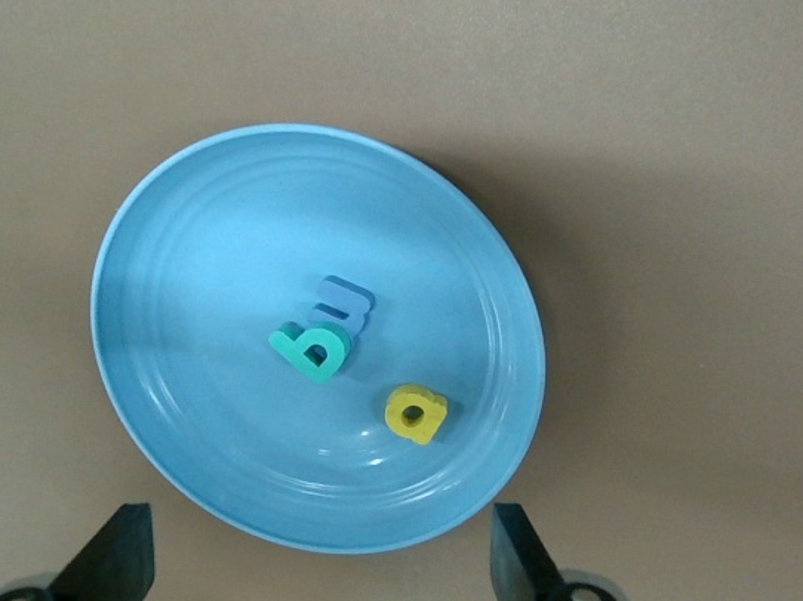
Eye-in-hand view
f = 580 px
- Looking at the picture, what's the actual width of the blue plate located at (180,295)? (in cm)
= 19.4
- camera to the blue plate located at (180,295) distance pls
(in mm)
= 264
